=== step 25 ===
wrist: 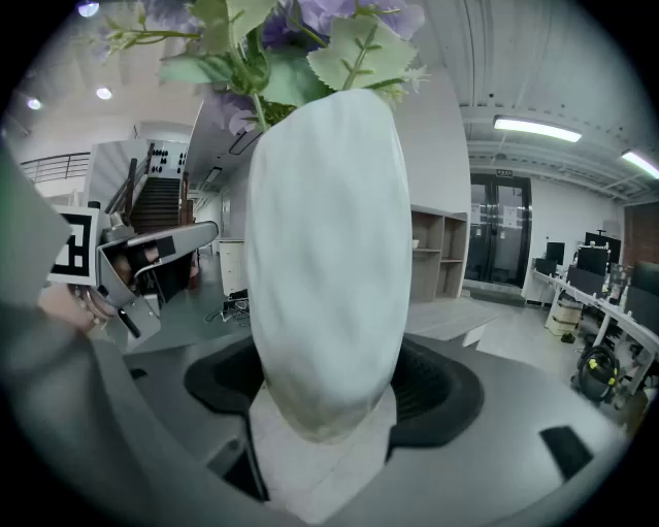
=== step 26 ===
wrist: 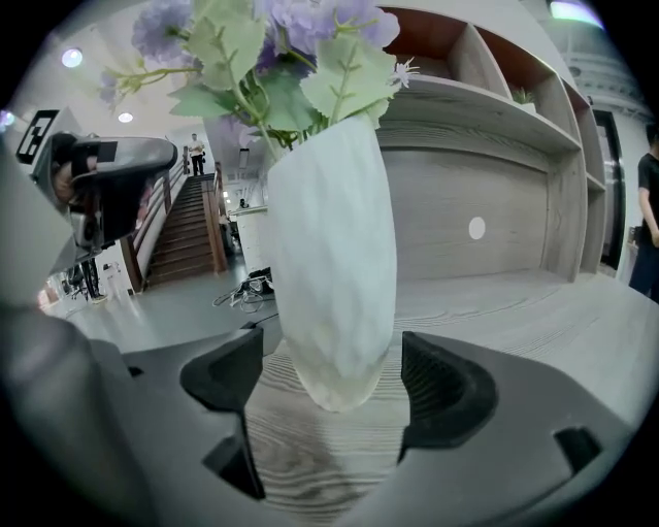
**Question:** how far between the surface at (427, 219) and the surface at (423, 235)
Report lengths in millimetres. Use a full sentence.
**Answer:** The estimated distance from the surface at (423, 235) to the surface at (427, 219) is 35 mm.

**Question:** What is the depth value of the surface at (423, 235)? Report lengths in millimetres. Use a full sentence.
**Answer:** The surface at (423, 235) has a depth from the camera of 292 mm.

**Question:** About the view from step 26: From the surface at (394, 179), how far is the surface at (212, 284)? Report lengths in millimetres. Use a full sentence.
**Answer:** The segment joining the surface at (394, 179) and the surface at (212, 284) has a length of 2020 mm.

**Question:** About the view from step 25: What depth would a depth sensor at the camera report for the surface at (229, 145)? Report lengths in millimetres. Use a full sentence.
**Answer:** The scene depth at the surface at (229, 145) is 2231 mm.

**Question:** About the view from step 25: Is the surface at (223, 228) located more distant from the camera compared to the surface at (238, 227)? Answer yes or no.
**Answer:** yes

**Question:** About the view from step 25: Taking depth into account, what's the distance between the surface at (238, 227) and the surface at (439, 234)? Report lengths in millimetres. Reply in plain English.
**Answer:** Straight-line distance, the surface at (238, 227) to the surface at (439, 234): 3876 mm.

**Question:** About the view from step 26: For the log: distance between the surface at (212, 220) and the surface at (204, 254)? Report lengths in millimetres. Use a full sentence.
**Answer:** The 3D distance between the surface at (212, 220) and the surface at (204, 254) comes to 658 mm.

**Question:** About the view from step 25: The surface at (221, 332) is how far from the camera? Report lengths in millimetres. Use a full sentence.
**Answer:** The depth of the surface at (221, 332) is 1117 mm.

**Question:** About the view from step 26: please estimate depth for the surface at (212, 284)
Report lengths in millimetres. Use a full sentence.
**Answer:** The image puts the surface at (212, 284) at a depth of 1572 mm.

